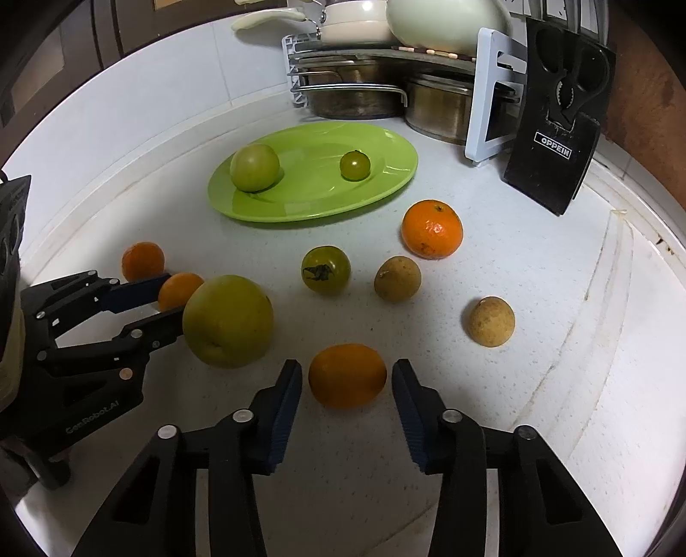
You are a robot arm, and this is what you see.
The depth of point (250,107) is 393 millimetres.
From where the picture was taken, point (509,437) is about 63 millimetres away.
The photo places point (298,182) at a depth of 240 millimetres.
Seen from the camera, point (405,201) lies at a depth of 220 millimetres.
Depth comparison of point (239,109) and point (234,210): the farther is point (239,109).
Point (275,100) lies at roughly 413 millimetres from the camera.
